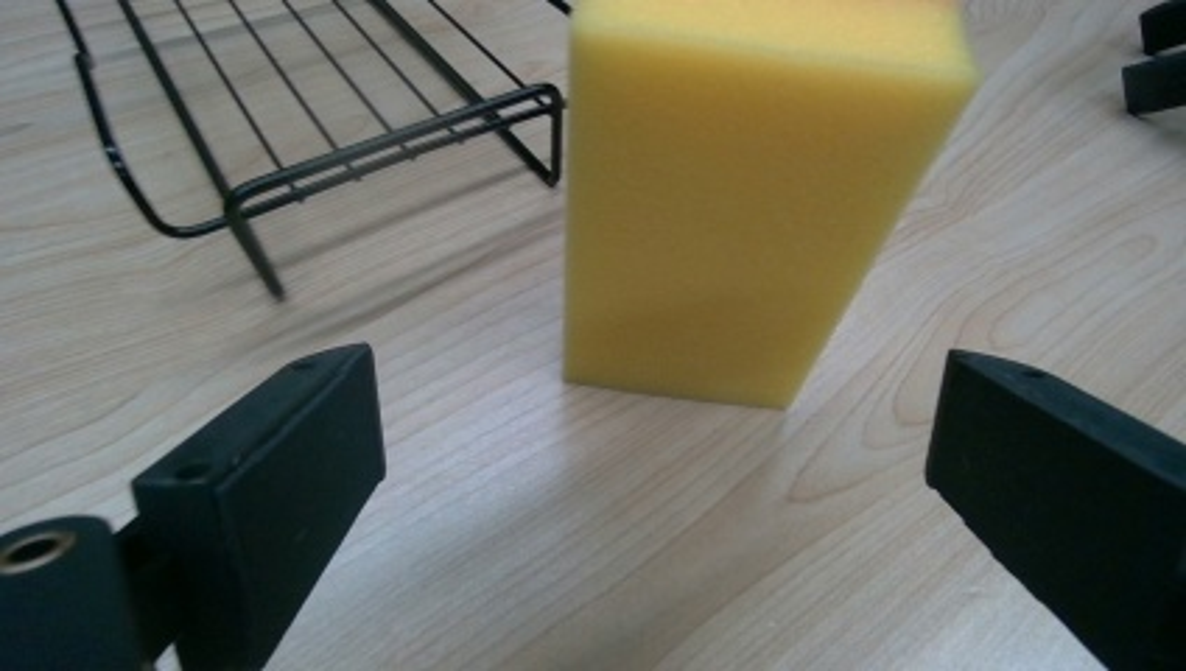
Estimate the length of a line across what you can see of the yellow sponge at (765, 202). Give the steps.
Physical size ≈ 6.7 cm
Edge pixels: (569, 202), (904, 202)
Size in pixels = 904 - 569 = 335 px
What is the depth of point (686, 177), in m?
0.121
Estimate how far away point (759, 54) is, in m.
0.101
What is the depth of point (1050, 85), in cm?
30.9
